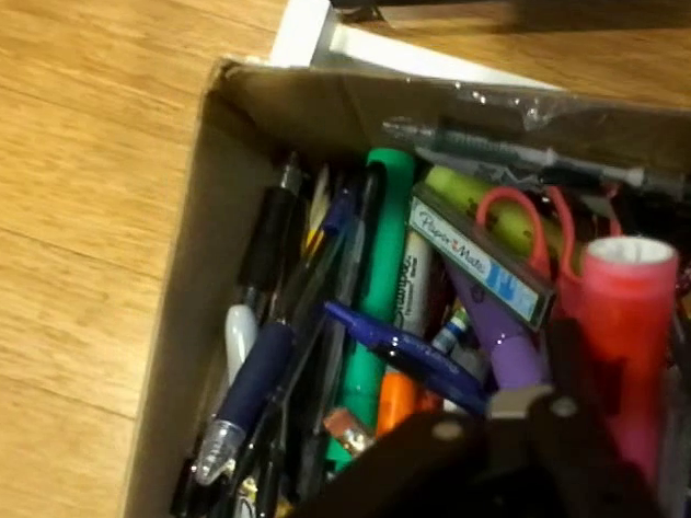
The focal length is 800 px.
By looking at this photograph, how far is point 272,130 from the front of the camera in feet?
0.965

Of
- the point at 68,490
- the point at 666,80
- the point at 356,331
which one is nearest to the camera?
the point at 356,331

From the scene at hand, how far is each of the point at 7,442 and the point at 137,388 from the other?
13.7 cm

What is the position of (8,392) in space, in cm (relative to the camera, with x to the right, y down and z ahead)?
(-33.0, 13.5, 87.2)

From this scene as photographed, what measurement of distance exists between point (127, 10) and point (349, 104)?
0.706 m

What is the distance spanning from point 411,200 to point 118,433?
63.2 centimetres

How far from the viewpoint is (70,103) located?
905 mm

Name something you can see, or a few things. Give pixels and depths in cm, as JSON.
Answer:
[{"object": "red-pink marker", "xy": [629, 287], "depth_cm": 14.6}, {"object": "cardboard box", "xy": [159, 369], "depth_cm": 25.3}]

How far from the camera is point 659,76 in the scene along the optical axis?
2.556 ft

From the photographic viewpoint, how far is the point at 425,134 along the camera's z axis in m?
0.269

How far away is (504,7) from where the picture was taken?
764 millimetres

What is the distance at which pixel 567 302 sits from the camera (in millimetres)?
275

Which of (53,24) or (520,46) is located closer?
(520,46)

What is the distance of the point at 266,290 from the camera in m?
0.288

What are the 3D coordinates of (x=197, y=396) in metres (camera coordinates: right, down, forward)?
(-0.047, 0.045, 0.274)

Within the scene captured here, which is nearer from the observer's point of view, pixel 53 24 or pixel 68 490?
pixel 68 490

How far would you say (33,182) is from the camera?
0.900 metres

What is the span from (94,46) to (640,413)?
33.78 inches
